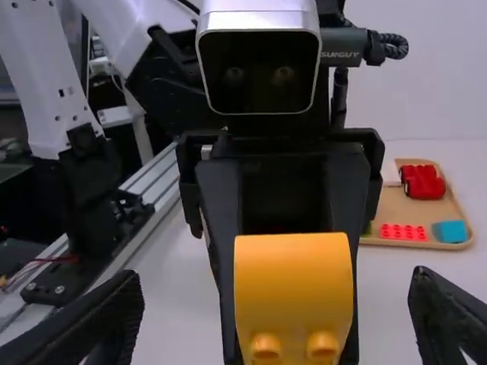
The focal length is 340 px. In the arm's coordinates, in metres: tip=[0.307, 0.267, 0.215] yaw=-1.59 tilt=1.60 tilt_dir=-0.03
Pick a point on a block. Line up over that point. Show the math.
Block: at (294, 289)
Going straight down, the gripper lands: below the picture
Gap right in the picture ~ 0.005 m
Gap up in the picture ~ -0.008 m (measured in the arm's xy plane; from this camera angle, the point appears above the landing spot)
Picture right, in the arm's axes = (cos(yaw), sin(yaw)) = (cos(-1.59), sin(-1.59)) = (-0.019, -1.000)
Picture up, in the arm's axes = (-sin(yaw), cos(yaw)) = (1.000, -0.019)
Move = gap right * picture right + gap up * picture up = 0.005 * (-0.019, -1.000) + (-0.008) * (1.000, -0.019) = (-0.008, -0.005) m
Goal = tip + move = (0.307, 0.267) + (-0.008, -0.005) = (0.299, 0.262) m
Distance to move = sqrt((-0.008)**2 + (-0.005)**2) = 0.009 m
Lined up before moving (within 0.02 m)? 0.009 < 0.02, so yes
